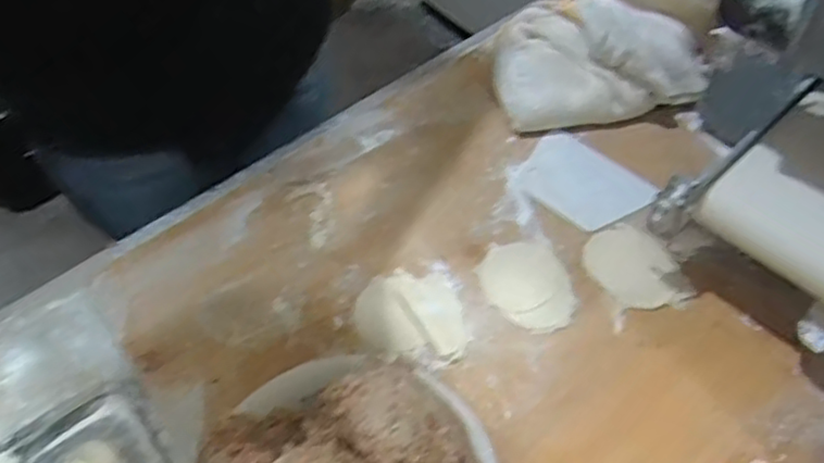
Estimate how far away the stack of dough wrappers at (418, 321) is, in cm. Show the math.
Endpoints: (353, 316), (463, 316)
True size ~ 9.6 cm
Apparent size = 463 - 353 = 110 px
Focal length ~ 680 px
Distance from the camera = focal length * true size / apparent size = 680 * 9.6 / 110 = 59.3 cm
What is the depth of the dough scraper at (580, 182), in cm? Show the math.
Endpoints: (538, 140), (647, 205)
True size ~ 12.2 cm
Apparent size = sqrt((647 - 538)**2 + (205 - 140)**2) = 127 px
Distance from the camera = focal length * true size / apparent size = 680 * 12.2 / 127 = 65.3 cm
